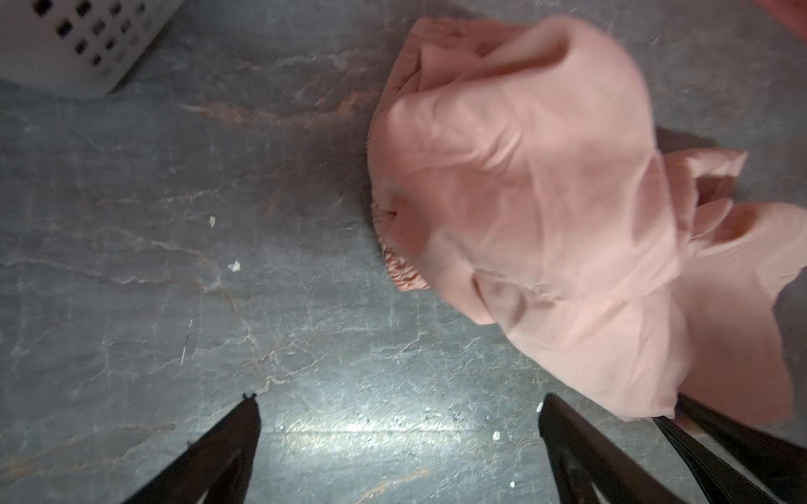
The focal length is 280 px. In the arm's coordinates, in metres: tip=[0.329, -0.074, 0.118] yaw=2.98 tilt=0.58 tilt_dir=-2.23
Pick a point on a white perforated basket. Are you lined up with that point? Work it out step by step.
White perforated basket: pixel (71, 44)
Going straight down, the gripper lands at: (350, 333)
Error right in the image ≈ -0.125 m
Error up in the image ≈ 0.135 m
Image right, in the arm's axes = (cos(yaw), sin(yaw)) = (cos(2.98), sin(2.98)) = (-0.987, 0.161)
Image up, in the arm's axes = (-sin(yaw), cos(yaw)) = (-0.161, -0.987)
Move = error right × image right + error up × image up = -0.125 × (-0.987, 0.161) + 0.135 × (-0.161, -0.987) = (0.102, -0.153) m
Target = tip + move = (0.329, -0.074) + (0.102, -0.153) = (0.431, -0.227) m
Distance to move = √(0.102² + (-0.153)²) = 0.184 m
Lined up (within 0.02 m)? 0.184 ≥ 0.02, so no
